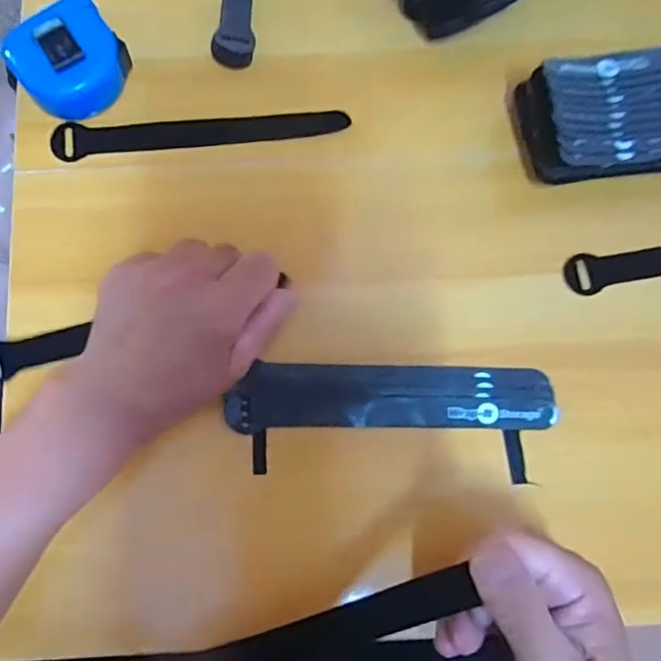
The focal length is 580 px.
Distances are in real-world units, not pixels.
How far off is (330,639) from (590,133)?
1.307 ft

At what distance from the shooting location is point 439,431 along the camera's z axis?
1.229 ft

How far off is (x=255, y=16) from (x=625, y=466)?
0.556m

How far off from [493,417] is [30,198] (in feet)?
1.075

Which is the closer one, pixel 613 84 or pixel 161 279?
pixel 161 279

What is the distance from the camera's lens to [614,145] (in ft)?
1.223

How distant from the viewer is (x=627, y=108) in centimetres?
37.2

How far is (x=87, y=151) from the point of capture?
378 mm

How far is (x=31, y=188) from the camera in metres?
0.364

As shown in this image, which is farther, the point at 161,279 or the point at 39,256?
the point at 39,256

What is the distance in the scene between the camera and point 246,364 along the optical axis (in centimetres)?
33.3

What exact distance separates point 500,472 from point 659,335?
32.3 centimetres

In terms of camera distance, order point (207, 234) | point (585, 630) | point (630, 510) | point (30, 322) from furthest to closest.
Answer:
point (630, 510)
point (207, 234)
point (30, 322)
point (585, 630)

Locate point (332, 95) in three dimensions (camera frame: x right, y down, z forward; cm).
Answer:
(0.0, -16.6, 40.6)

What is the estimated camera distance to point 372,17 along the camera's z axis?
0.410m

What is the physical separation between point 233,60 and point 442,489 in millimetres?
312

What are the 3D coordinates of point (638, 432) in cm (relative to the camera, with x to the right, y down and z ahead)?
(30.7, 10.1, 62.3)

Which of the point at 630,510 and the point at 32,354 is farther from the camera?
the point at 630,510

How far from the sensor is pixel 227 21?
15.13 inches

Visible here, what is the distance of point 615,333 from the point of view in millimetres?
622

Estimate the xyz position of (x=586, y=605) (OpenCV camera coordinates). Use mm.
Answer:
(117, 127, 287)

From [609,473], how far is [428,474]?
369mm

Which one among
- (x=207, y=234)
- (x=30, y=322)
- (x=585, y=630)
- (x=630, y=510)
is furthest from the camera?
(x=630, y=510)
